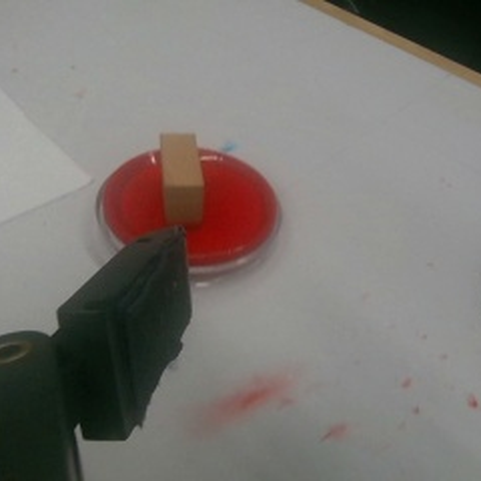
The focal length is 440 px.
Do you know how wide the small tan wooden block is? About 15mm
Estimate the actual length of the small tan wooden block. About 39mm
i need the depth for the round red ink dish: About 199mm
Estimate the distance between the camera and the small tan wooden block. About 168mm
